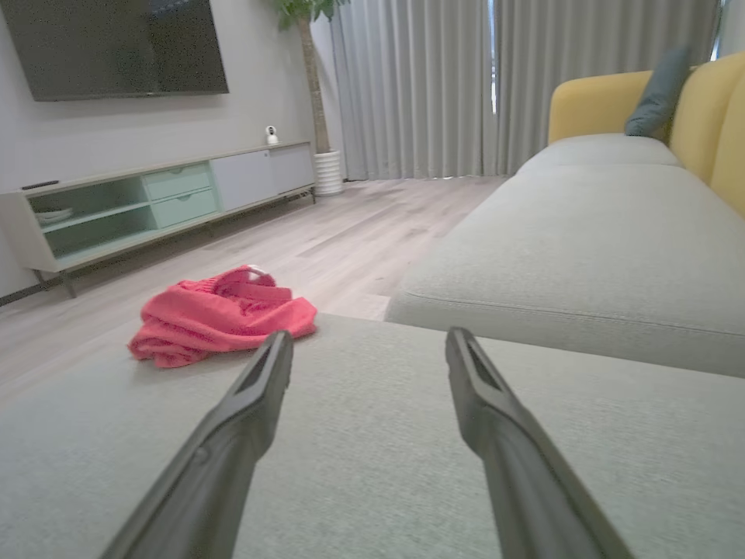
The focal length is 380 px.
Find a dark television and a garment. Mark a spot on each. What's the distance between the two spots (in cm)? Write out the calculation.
Dark television: at (102, 47), depth ≈ 195.5 cm
Garment: at (220, 313), depth ≈ 38.2 cm
Difference in the image plane ≈ 186.7 cm
Depth difference = 195.5 - 38.2 = 157.3 cm
Distance = sqrt(difference in the image plane^2 + depth difference^2) = sqrt(186.7^2 + 157.3^2) = 244.1 cm
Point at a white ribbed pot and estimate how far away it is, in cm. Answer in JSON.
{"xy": [327, 160], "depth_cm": 333.2}
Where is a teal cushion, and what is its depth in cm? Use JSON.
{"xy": [661, 94], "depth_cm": 170.9}
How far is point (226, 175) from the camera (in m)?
2.42
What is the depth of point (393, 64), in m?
3.50
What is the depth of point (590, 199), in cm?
81.3
